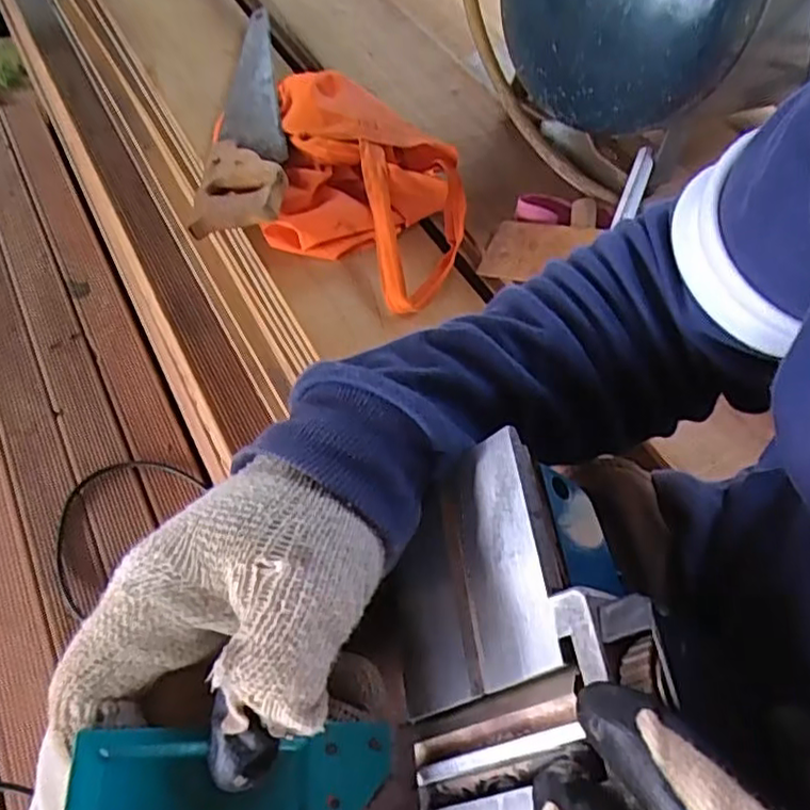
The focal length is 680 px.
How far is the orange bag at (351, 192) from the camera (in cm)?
75.5
